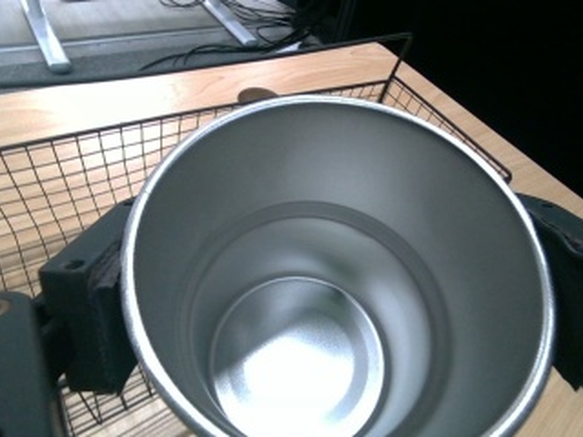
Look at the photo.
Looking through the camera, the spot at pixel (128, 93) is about 39.5 centimetres away.
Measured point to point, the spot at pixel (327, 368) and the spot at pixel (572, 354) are 5.8 centimetres apart.
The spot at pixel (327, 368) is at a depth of 10.7 centimetres.
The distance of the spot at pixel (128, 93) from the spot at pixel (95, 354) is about 37.7 centimetres.
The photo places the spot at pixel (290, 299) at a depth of 11.6 centimetres.
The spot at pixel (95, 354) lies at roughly 7.1 centimetres from the camera.
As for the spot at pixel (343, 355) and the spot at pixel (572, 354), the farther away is the spot at pixel (343, 355).
